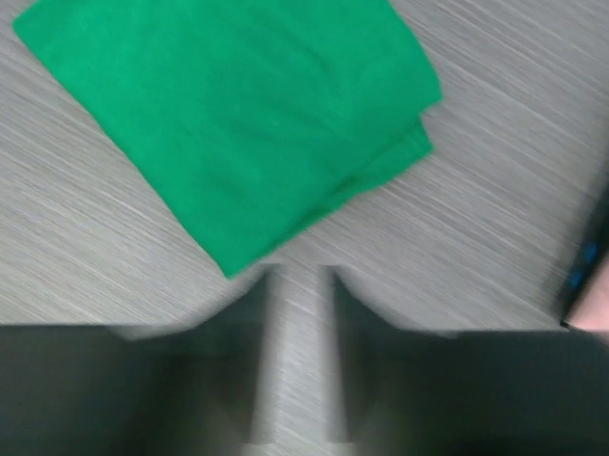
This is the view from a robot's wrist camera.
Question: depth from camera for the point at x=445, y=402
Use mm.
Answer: 31 millimetres

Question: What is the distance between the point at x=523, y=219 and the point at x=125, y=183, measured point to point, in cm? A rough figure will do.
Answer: 30 centimetres

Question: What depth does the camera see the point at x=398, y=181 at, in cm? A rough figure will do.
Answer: 28 centimetres

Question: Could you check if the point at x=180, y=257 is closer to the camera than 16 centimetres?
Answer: nope

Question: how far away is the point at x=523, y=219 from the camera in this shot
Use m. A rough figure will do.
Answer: 0.28 metres

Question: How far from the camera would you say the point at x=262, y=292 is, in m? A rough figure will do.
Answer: 0.11 metres

